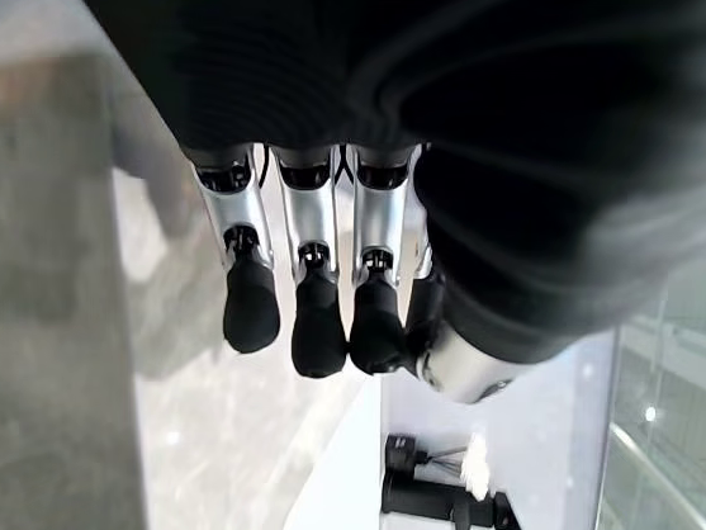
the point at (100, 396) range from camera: 14.3 cm
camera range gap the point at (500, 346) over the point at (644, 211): 2.9 cm
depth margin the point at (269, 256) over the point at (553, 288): 7.2 cm
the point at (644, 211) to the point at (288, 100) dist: 5.6 cm
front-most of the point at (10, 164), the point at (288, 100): the point at (288, 100)
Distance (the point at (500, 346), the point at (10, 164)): 17.1 cm
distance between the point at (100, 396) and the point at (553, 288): 15.7 cm
